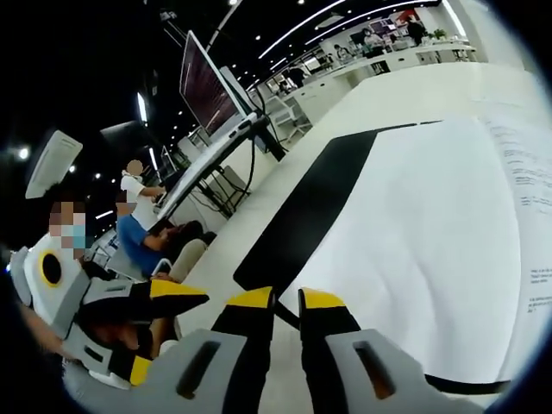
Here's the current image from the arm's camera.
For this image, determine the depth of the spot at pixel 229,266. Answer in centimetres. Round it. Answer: approximately 26 centimetres
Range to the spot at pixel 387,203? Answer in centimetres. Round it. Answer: approximately 16 centimetres
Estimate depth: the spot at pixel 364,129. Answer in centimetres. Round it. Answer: approximately 30 centimetres
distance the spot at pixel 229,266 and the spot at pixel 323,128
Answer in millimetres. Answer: approximately 402 millimetres
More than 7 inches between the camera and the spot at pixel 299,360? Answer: no
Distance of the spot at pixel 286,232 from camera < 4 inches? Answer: no
